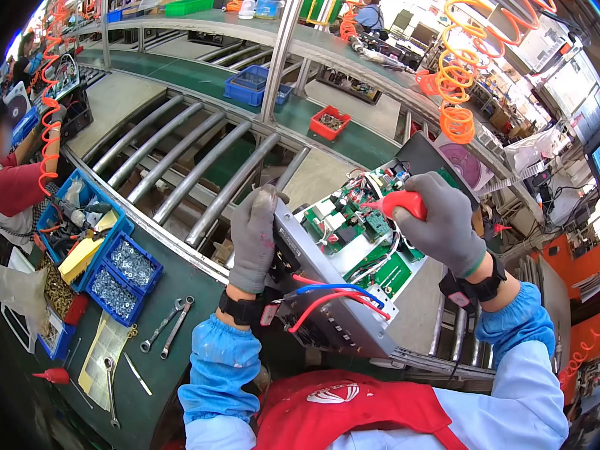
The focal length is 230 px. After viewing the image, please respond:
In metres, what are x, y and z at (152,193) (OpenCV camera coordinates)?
(-0.760, -0.154, 1.002)

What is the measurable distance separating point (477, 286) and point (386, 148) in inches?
38.69

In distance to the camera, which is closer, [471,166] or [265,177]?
[471,166]

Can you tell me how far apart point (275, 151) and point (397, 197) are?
4.100 feet

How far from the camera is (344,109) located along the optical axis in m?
1.227

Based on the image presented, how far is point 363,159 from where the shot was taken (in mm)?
992

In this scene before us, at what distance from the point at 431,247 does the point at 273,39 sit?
833 mm

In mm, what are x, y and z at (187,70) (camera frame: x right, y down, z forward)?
(-697, -912, 1033)

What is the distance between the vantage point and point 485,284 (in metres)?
0.223

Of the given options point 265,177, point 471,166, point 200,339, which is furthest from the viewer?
point 265,177

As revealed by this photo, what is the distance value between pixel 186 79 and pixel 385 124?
3.949 feet

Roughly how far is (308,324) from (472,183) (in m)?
0.954

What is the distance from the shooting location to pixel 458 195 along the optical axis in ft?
0.732

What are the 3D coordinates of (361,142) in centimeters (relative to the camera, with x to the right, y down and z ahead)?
(29.8, -40.2, 104.3)

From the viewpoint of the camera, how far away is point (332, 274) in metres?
0.257

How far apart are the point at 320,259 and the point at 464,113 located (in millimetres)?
611

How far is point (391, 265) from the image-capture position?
0.438 m

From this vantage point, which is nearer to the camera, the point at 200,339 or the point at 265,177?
the point at 200,339

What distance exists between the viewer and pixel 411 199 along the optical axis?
26.1 centimetres

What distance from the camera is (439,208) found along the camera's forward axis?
224 mm

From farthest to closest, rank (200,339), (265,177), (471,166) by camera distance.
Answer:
(265,177)
(471,166)
(200,339)

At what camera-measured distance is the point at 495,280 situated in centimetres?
21.3
